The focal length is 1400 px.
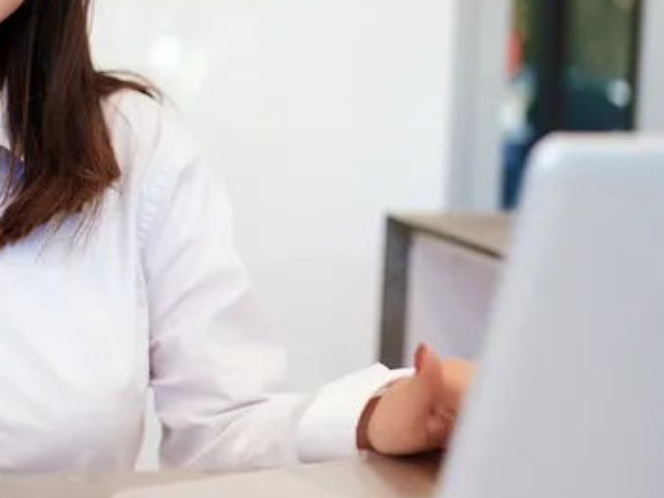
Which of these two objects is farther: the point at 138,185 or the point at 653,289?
the point at 138,185

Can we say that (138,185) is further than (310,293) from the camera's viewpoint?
No

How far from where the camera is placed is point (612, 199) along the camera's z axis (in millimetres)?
647

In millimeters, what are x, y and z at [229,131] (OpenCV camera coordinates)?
(-250, -286, 3394)

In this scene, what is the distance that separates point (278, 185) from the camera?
3462 millimetres

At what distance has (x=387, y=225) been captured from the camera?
286cm

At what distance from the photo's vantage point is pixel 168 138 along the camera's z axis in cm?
163

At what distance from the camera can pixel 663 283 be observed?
69cm

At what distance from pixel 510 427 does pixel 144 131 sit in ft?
3.42

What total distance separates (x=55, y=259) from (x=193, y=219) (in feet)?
0.57

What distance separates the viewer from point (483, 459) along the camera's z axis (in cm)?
66

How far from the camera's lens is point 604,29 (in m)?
4.18

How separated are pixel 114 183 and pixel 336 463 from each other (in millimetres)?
576

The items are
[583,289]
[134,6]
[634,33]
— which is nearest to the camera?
[583,289]

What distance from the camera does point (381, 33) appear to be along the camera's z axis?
11.5ft

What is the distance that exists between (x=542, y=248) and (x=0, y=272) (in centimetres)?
94

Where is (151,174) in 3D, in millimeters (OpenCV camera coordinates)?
(-205, -85, 1586)

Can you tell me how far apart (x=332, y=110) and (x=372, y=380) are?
2330 millimetres

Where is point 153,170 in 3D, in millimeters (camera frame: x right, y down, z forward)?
(-203, -89, 1590)

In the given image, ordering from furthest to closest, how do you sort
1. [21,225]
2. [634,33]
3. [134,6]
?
[634,33] → [134,6] → [21,225]

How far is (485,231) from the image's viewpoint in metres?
2.62

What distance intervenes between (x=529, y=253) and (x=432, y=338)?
2.11m
